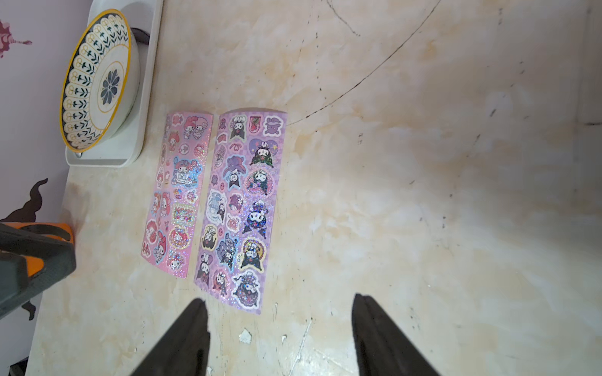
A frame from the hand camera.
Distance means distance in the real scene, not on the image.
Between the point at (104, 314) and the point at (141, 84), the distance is 29.7 centimeters.
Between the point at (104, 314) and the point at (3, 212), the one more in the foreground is the point at (104, 314).
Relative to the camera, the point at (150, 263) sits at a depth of 30.0 centimeters.
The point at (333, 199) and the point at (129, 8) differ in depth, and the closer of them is the point at (333, 199).
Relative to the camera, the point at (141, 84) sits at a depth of 33.2 centimeters.
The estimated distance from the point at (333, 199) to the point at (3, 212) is 58.6 centimeters.
